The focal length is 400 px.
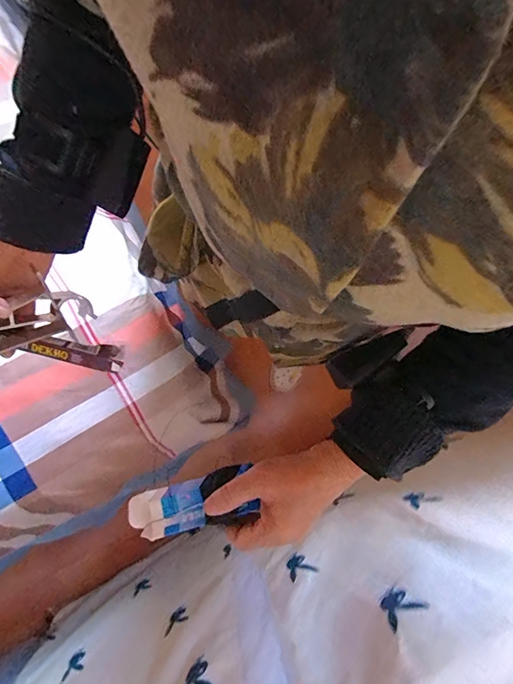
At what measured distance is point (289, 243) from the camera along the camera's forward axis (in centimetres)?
21.1

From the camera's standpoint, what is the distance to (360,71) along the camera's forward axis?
0.126 meters

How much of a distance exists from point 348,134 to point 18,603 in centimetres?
153.5

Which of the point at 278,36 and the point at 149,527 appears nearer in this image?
the point at 278,36

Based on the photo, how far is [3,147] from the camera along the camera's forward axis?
317 millimetres

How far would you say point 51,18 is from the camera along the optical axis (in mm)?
292

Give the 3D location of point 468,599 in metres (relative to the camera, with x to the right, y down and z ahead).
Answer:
(0.217, 0.263, 0.404)

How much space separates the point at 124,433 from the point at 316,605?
0.435m

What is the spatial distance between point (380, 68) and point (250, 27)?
4.5 centimetres

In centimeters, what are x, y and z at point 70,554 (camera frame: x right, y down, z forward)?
(-59.8, 68.5, 127.3)

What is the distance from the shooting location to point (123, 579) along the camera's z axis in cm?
108.1

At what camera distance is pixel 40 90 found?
1.017 ft

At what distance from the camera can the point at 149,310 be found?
857 millimetres

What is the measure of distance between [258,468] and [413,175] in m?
0.267

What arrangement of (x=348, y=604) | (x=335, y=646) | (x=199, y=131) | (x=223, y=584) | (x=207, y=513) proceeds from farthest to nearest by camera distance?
1. (x=223, y=584)
2. (x=348, y=604)
3. (x=335, y=646)
4. (x=207, y=513)
5. (x=199, y=131)

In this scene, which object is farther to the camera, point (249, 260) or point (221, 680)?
point (221, 680)

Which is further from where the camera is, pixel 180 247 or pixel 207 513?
pixel 180 247

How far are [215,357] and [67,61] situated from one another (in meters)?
0.731

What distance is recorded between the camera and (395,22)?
0.110 m

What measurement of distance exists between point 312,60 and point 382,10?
2.6 centimetres

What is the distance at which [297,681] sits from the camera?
443 millimetres

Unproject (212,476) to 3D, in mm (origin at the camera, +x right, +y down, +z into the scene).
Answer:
(-43, 129, 381)

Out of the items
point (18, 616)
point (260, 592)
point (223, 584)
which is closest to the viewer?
point (260, 592)
